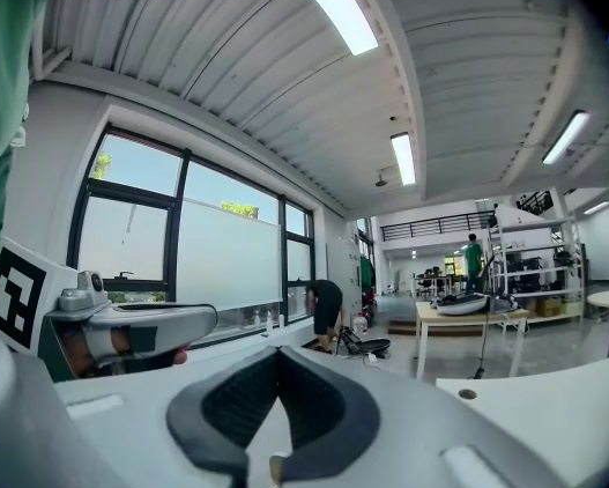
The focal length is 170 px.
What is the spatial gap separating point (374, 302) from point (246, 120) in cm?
510.5

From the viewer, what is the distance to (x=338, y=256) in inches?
129.16

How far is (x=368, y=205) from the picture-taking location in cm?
426.0

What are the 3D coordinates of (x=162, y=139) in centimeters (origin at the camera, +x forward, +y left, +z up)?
(135.5, 145.2, 116.4)

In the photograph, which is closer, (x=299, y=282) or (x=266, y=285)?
(x=266, y=285)

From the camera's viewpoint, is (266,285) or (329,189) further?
(329,189)

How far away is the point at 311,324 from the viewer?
9.048 ft

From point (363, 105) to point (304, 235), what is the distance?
2461 mm

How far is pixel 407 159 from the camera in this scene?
1.98 meters

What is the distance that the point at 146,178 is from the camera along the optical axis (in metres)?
1.27

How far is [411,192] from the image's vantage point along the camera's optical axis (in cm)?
359.0

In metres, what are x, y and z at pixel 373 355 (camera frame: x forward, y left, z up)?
(2.099, -1.008, -1.517)

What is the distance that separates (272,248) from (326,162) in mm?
1600

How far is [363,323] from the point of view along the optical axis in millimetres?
2772

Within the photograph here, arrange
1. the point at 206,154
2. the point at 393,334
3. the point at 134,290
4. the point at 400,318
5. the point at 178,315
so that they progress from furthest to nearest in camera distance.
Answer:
the point at 400,318, the point at 393,334, the point at 206,154, the point at 134,290, the point at 178,315

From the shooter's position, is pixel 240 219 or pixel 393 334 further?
pixel 393 334

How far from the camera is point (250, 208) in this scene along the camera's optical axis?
96.44 inches

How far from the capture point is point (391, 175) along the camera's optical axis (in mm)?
3017

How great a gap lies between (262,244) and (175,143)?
1731 millimetres

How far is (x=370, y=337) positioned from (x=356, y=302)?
0.71 meters

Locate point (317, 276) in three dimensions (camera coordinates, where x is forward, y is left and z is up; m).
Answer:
(3.450, -0.261, -0.655)

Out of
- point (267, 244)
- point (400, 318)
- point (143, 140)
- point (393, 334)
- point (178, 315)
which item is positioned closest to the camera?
point (178, 315)

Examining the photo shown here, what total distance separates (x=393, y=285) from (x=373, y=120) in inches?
176.26
